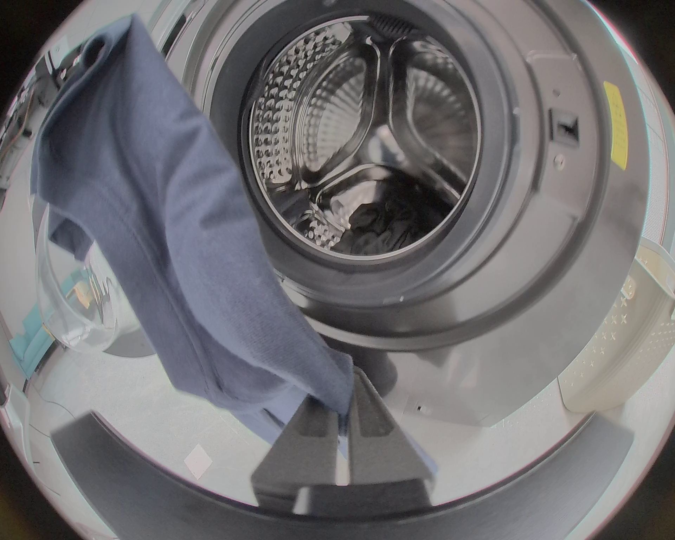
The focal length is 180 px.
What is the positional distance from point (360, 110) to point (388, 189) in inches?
7.28

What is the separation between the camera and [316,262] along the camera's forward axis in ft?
0.88

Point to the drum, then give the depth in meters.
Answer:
(366,141), 0.335 meters

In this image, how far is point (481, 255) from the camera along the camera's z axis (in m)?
0.11

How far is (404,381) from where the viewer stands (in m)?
0.24

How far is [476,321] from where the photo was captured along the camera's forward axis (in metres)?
0.14

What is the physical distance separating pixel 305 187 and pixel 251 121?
28.5 cm

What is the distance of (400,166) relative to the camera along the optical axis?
1.106 feet

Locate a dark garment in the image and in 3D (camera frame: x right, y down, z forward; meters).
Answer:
(380, 217), at (0.084, -0.103, 0.353)

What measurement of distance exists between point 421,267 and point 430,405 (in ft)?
0.92

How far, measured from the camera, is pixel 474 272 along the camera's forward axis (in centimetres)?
11.7

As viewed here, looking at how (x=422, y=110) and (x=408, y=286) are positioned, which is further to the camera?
(x=422, y=110)

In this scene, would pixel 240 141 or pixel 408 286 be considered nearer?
pixel 408 286

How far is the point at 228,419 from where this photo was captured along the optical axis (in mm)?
338

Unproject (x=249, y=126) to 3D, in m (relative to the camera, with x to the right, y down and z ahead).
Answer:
(-0.131, -0.211, 0.209)

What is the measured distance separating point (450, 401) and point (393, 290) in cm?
23.3

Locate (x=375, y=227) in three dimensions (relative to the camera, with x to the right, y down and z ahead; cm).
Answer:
(7.3, -8.2, 35.4)

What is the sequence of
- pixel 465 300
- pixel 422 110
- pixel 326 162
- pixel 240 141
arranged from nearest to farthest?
pixel 465 300, pixel 240 141, pixel 422 110, pixel 326 162

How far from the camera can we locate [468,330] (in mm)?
142
